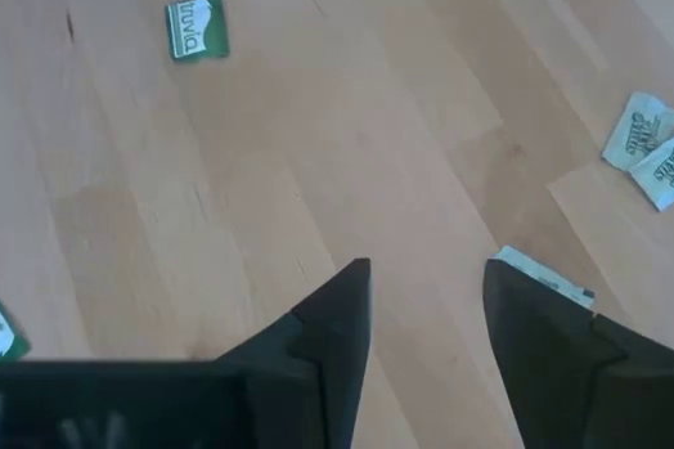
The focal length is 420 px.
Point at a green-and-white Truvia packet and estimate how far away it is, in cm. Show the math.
Pixel: (648, 120)
Endpoints: (617, 122), (658, 143)
Apparent span = √((658 - 617)² + (143 - 122)²) = 46 px
True span ≈ 3.0 cm
Distance = focal length × true span / apparent span = 420 × 3.0 / 46 = 27.4 cm
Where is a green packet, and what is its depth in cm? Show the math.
Pixel: (197, 28)
Endpoints: (167, 32), (226, 24)
Apparent span = √((226 - 167)² + (32 - 24)²) = 60 px
True span ≈ 4.1 cm
Distance = focal length × true span / apparent span = 420 × 4.1 / 60 = 28.7 cm
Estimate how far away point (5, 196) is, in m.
0.257
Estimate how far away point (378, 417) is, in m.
0.224
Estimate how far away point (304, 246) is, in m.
0.252
